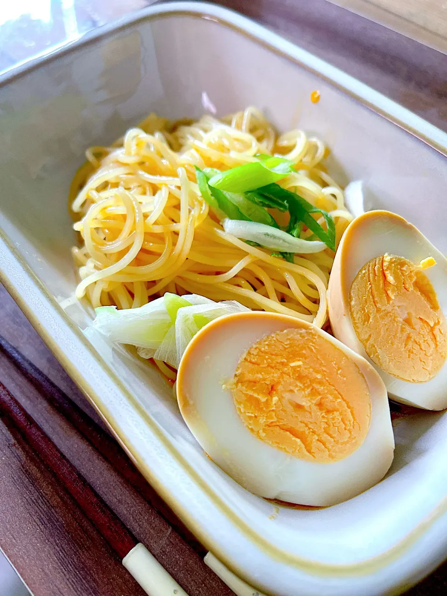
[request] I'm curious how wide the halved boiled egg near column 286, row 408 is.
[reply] 1.5 inches
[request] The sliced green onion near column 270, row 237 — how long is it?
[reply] 1.2 inches
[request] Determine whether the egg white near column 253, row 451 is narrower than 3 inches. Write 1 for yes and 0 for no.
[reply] 1
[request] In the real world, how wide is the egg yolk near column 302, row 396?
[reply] 1.3 inches
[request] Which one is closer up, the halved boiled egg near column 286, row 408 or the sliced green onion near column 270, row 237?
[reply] The halved boiled egg
